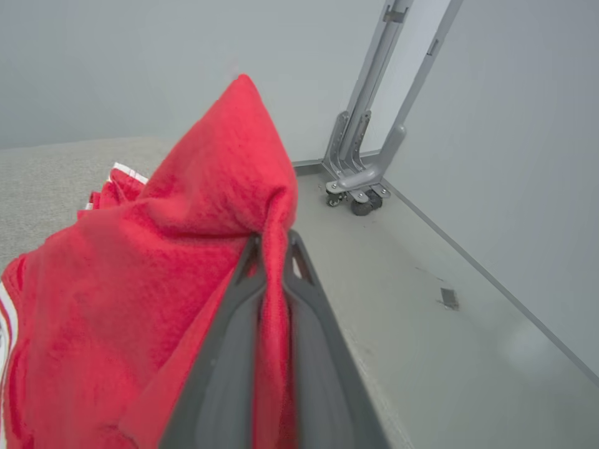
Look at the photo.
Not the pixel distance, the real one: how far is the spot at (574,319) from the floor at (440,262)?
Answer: 28.5 centimetres
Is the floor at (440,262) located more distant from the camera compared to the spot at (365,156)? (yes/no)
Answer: no
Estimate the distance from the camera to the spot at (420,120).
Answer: 84.2 centimetres
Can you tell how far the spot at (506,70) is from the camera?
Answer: 65.1 centimetres
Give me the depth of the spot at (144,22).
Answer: 51.8 centimetres
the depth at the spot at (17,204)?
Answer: 24.6 centimetres
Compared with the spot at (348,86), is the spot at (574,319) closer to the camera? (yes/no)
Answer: yes
